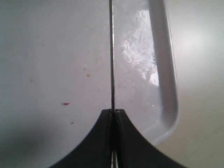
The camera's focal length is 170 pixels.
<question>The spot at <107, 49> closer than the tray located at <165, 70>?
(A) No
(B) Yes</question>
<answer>(B)</answer>
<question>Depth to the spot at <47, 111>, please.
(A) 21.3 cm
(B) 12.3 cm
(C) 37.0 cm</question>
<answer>(B)</answer>
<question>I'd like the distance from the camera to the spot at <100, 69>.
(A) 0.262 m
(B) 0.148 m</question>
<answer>(B)</answer>
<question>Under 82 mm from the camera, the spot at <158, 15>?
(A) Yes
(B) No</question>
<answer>(B)</answer>
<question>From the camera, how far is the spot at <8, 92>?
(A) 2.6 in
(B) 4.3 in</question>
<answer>(B)</answer>
